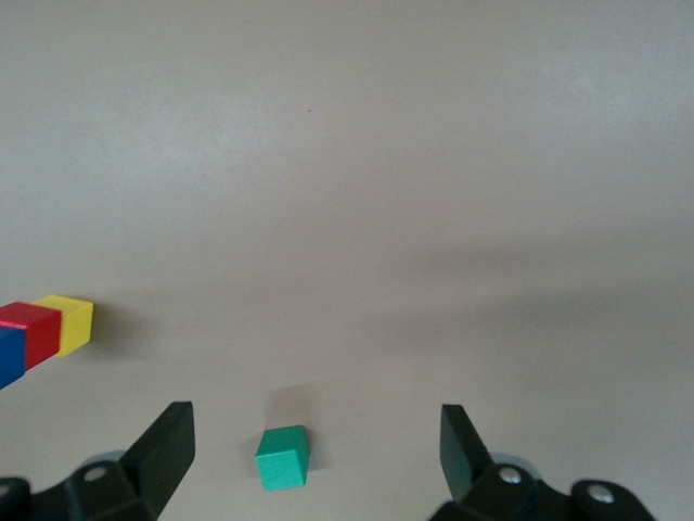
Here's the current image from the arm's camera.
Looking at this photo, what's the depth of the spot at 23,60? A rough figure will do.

17 inches

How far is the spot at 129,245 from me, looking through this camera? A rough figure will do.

19 inches

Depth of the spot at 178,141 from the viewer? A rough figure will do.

18 inches

